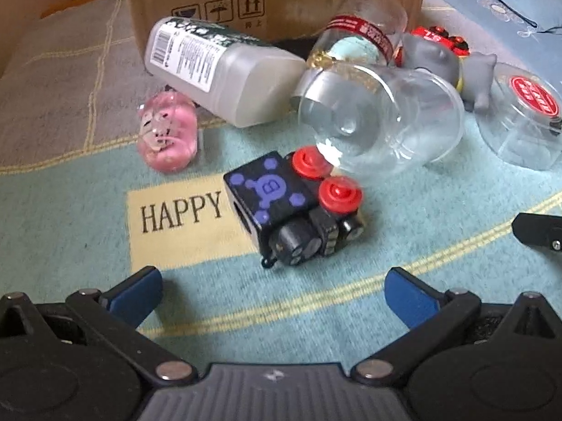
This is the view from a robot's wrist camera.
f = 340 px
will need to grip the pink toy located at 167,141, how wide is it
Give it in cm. Just about 3.2 cm.
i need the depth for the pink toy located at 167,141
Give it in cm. Close to 17.9 cm.
